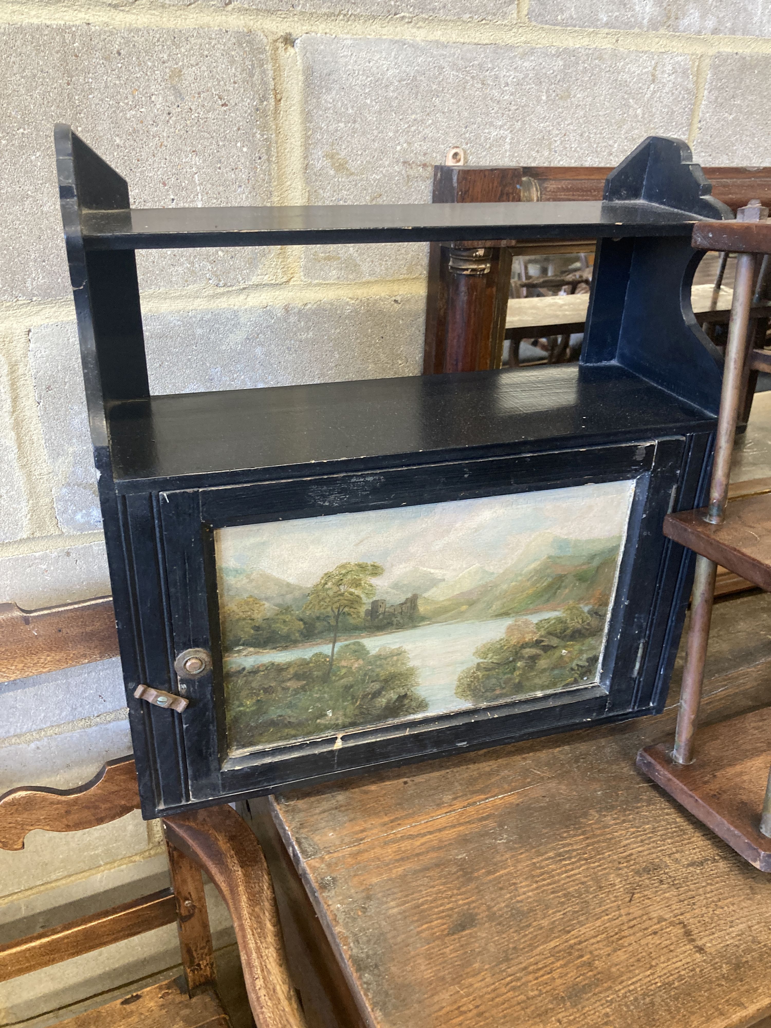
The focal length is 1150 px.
[request] Find the depth of the landscape painting of lake.
[reply] 90.8 centimeters.
[request] Is the point at (419,458) in front of the point at (363,74), as seen from the camera? Yes or no?
[reply] Yes.
[request] Any idea how far the upper shelf at (379,226) is from the point at (363,74)?
[reply] 33.1 centimeters.
[request] How far away does the point at (5,502) sit from the point where this was shot?
[reply] 112.0 centimeters.
[request] What's the depth of the upper shelf at (379,226) in this frame?
[reply] 81.7 centimeters.
[request] How far off is the point at (179,519) from whoever took this picture?
[reply] 80.8 centimeters.
[request] Give an estimate of the distance between the point at (419,458) and the landscape painting of lake at (415,608).
[reply] 13.4 centimeters.
